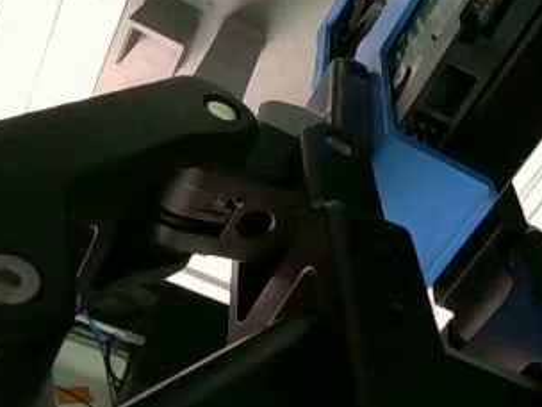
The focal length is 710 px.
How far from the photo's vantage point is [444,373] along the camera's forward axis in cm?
7.8

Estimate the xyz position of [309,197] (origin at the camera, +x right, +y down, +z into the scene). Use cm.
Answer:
(0.6, -0.1, 10.5)

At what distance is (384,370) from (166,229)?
0.04 meters

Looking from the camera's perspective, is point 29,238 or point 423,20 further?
point 423,20

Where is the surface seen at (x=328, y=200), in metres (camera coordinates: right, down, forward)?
(0.009, 0.000, 0.103)

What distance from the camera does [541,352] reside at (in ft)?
0.33

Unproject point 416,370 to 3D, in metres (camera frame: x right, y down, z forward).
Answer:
(0.016, 0.018, 0.077)

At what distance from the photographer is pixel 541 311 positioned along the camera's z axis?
0.347 feet

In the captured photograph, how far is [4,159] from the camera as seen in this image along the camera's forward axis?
0.282 feet

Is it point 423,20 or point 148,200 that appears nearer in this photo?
point 148,200

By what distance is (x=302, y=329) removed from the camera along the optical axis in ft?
0.28

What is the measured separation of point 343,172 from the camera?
0.365 ft

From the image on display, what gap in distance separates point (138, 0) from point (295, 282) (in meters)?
0.42

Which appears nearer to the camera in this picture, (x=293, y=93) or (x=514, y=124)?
(x=514, y=124)

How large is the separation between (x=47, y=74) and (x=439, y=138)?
1.434 ft

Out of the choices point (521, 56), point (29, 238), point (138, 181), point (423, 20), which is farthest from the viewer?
point (423, 20)

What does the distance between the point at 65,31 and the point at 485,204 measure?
0.43 meters

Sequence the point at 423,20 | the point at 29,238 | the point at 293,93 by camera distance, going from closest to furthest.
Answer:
1. the point at 29,238
2. the point at 423,20
3. the point at 293,93

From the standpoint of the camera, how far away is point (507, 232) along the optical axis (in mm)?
130

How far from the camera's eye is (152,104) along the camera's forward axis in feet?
0.35

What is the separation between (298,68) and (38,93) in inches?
7.57

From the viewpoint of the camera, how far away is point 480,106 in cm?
13.2

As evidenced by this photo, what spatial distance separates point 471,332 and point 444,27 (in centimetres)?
6.0
